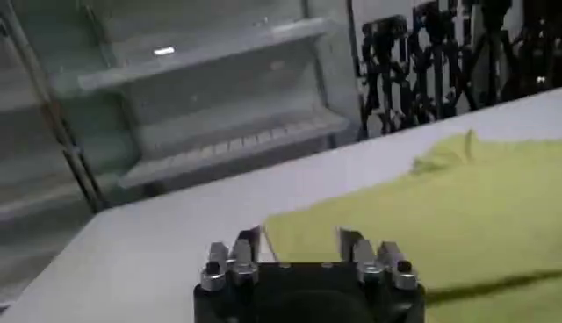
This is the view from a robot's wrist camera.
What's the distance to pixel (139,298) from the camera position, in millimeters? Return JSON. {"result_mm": 355}
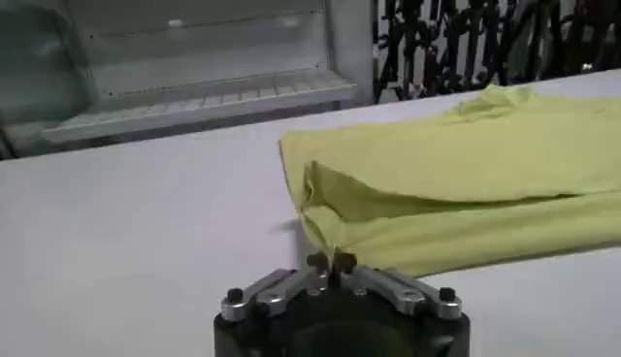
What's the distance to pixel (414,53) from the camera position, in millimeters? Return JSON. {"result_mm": 1069}
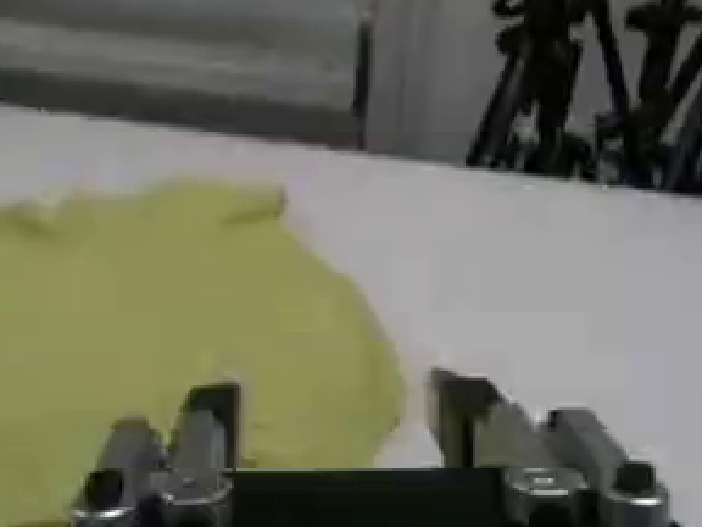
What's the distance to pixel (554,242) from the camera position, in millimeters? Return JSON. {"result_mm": 539}
